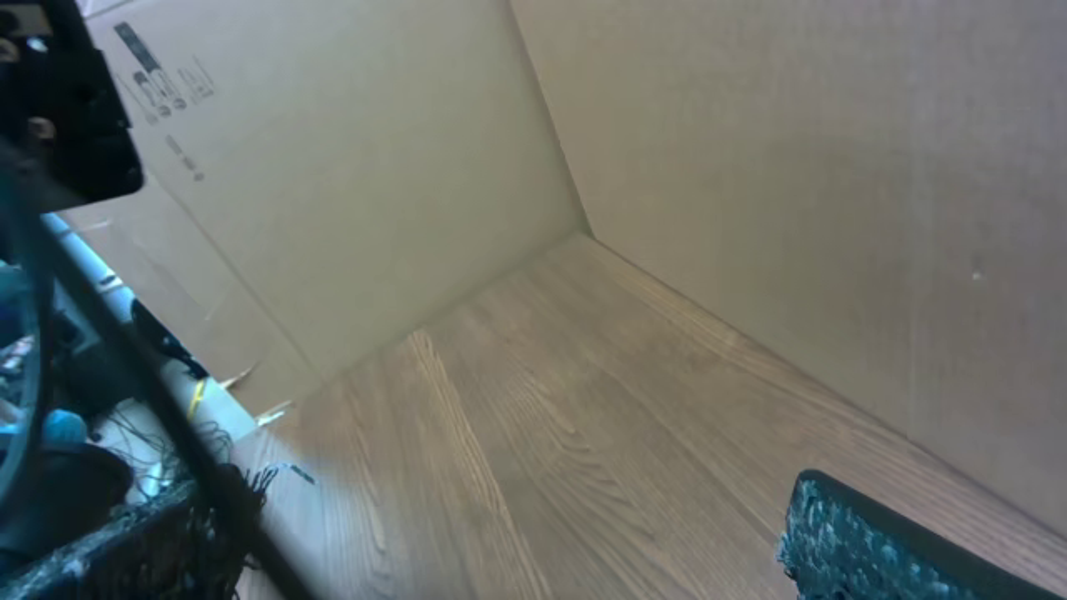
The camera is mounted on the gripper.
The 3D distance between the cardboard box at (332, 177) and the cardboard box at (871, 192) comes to 830 millimetres.
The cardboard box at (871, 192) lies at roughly 410 millimetres from the camera.
